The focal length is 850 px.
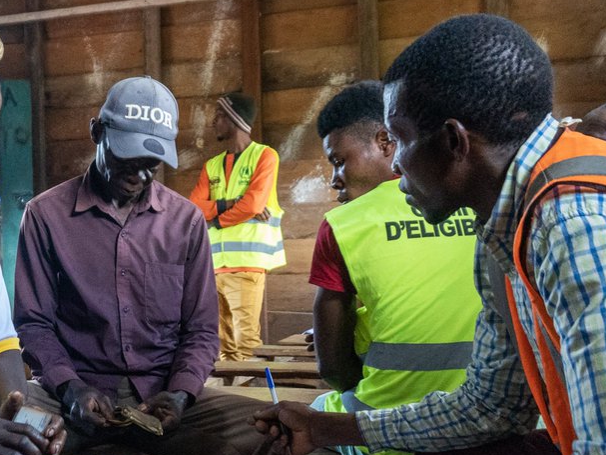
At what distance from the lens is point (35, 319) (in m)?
2.60

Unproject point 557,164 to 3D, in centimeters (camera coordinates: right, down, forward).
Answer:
(37, -9, 133)

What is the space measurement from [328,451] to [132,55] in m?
6.77

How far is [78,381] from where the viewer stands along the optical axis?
248 centimetres

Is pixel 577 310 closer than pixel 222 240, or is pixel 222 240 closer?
pixel 577 310

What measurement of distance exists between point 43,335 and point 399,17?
6173 millimetres

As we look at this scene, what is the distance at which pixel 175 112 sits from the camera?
112 inches

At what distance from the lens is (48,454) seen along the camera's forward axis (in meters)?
1.57

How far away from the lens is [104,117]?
8.80 ft

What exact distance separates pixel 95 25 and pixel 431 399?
7625 millimetres

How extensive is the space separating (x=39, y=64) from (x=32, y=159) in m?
0.99

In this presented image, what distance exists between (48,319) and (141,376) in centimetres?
35

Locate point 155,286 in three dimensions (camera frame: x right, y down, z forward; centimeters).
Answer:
(-48, 19, 271)

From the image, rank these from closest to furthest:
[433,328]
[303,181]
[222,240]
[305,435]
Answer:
[305,435] → [433,328] → [222,240] → [303,181]

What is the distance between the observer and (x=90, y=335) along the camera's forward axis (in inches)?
104

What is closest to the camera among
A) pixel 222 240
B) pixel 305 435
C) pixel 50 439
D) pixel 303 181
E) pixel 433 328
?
pixel 50 439

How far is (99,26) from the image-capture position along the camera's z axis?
28.4ft

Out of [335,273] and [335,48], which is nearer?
[335,273]

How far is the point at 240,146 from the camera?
20.5 feet

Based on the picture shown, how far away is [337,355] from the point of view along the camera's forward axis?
255 cm

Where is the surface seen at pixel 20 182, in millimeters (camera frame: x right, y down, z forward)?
(-2889, -468, 8509)

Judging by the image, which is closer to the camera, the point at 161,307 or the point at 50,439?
the point at 50,439

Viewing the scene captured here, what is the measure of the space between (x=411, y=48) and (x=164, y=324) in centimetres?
147
